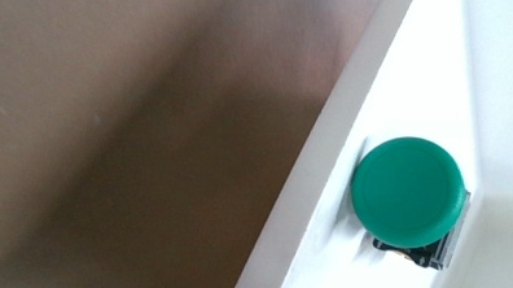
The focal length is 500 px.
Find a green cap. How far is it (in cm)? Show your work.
Location: (407, 186)
Endpoints: (384, 143), (433, 241)
Span in pixels = sqrt((433 - 384)**2 + (241 - 143)**2) = 110 px
True span ~ 4.0 cm
Distance from the camera = focal length * true span / span in pixels = 500 * 4.0 / 110 = 18.2 cm
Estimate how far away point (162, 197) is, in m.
0.21
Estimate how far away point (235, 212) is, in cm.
26.2
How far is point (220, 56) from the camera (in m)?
0.22
